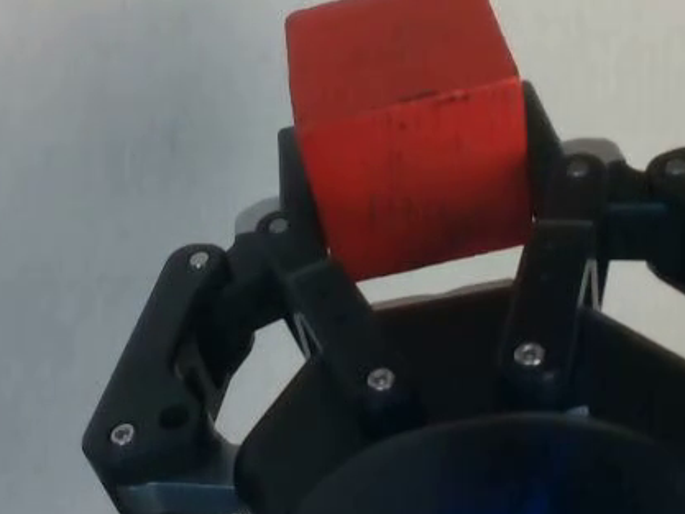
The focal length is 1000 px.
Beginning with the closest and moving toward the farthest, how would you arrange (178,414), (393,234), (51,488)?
(178,414), (393,234), (51,488)

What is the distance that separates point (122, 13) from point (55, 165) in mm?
69

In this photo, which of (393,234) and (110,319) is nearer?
(393,234)

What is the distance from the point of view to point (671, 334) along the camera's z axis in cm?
52.5

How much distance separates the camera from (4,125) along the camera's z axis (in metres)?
0.384

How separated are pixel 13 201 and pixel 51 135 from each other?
1.33 inches

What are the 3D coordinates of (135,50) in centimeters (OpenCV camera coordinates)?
(-7.8, -7.8, 37.9)

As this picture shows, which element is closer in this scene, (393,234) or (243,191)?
(393,234)

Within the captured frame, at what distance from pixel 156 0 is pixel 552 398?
281mm

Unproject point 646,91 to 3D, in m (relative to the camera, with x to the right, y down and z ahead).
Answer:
(0.130, -0.071, 0.440)

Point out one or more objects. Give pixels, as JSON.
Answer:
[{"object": "cube", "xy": [409, 114]}]

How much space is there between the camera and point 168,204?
418mm

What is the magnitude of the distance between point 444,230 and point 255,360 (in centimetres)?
28.7

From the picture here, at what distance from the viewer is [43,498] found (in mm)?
497

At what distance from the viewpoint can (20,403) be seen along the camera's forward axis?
460mm

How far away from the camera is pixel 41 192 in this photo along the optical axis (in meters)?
0.403

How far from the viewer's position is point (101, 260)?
426 mm

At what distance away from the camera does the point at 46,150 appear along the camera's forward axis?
39.4 cm
